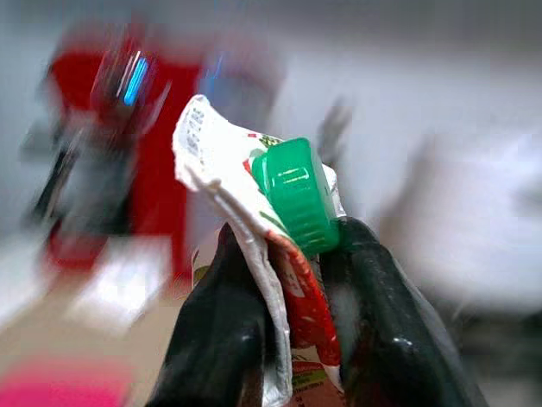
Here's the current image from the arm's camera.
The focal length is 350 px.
- Estimate the true distance between the carton near (252, 219) and the green screw cap near (296, 194). Tell me briefly.
- Roughly 13 millimetres.
- Tell me if the green screw cap near (296, 194) is nearer to the camera than 30 millimetres.
- No
- What's the z-distance of the carton near (252, 219) from the camera? Answer in a sentence.
- I'd estimate 61 millimetres.
- If you stretched a string from the surface at (382, 297) straight to the surface at (133, 141), how long would it be? Tell me briefly.
- Just about 368 millimetres.
